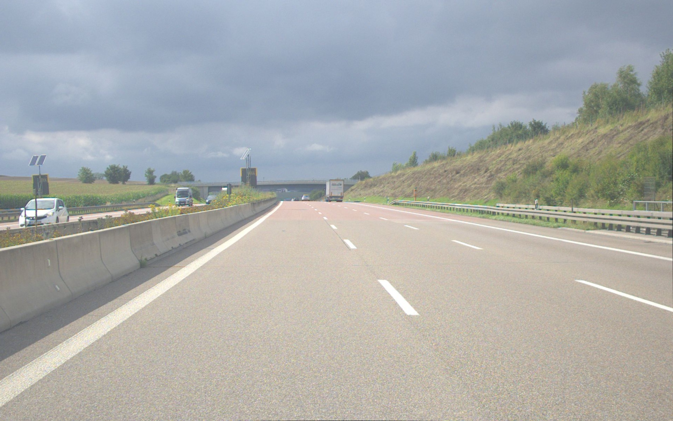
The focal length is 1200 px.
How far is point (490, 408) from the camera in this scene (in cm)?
861

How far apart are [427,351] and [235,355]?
6.27 feet

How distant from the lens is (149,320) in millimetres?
14062

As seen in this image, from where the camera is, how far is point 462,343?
12349 mm

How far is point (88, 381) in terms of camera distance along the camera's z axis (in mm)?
9576

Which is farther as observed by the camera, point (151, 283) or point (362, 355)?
point (151, 283)

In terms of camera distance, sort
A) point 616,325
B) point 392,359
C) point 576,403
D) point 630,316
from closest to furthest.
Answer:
point 576,403, point 392,359, point 616,325, point 630,316

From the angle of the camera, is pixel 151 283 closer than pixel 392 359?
No

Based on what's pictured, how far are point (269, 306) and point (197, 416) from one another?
25.1ft

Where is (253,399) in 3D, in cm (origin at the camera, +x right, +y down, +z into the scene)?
(-59, 141, 887)

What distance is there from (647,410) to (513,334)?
4626 mm

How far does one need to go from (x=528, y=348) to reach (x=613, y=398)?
280 cm

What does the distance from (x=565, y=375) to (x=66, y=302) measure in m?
7.53

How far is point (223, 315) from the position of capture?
14.8m

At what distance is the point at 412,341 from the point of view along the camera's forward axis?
12531mm

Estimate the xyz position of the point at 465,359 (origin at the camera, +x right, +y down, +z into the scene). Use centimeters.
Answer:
(123, 142, 1123)

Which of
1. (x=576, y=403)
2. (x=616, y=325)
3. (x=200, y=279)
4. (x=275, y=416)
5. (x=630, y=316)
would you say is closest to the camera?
(x=275, y=416)

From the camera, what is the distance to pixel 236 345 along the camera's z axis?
12.0 metres

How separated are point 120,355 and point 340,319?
403cm

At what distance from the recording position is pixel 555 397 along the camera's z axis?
29.8 feet

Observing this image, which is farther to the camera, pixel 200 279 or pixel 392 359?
pixel 200 279

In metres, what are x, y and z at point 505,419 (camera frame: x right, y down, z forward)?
(1.19, 1.46, 8.32)

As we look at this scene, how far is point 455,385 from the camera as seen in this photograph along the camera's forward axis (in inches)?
379
